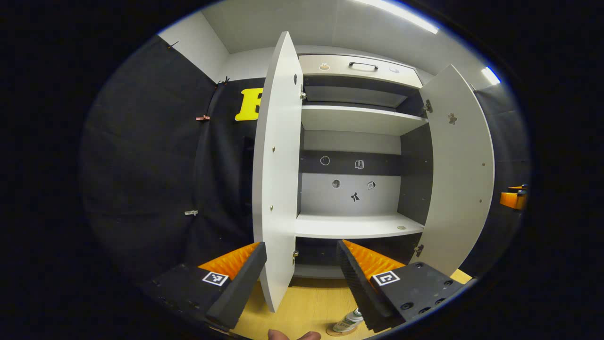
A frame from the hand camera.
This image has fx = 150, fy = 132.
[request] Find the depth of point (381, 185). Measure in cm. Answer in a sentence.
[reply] The camera is separated from point (381, 185) by 68.0 centimeters.
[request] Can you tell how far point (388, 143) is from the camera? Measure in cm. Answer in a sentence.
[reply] The camera is separated from point (388, 143) by 67.7 centimeters.
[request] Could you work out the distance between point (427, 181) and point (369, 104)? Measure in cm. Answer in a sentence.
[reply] A straight line from point (427, 181) to point (369, 104) would be 51.1 centimeters long.
